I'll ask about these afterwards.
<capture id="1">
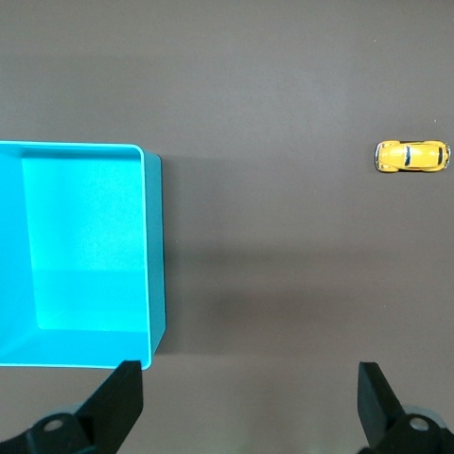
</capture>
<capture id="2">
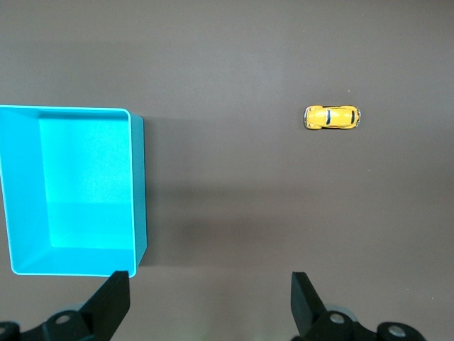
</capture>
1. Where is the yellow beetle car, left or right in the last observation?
right
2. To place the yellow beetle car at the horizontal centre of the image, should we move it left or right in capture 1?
left
